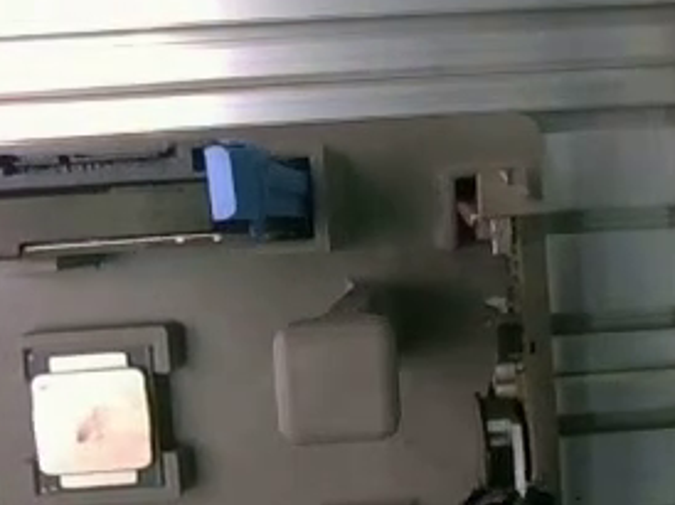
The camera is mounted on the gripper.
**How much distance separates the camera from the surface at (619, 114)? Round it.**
14in

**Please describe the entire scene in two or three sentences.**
A grey fixture holds several items, including a square, silvery chip resembling a computer processor in a dark holder and a long, dark component in a slot beside a blue part. A raised grey block with rounded corners stands near the middle, and part of what appears to be a circuit board runs along the right side. Shiny metal rails extend across the top of the view.

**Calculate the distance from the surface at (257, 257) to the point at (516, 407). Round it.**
5in

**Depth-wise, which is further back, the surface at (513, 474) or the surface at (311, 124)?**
the surface at (311, 124)

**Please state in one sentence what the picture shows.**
The picture shows a view of a grey fixture holding what appear to be computer components, with metal rails behind it.

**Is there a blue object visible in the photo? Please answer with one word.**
Yes

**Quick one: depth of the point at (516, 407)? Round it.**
12in

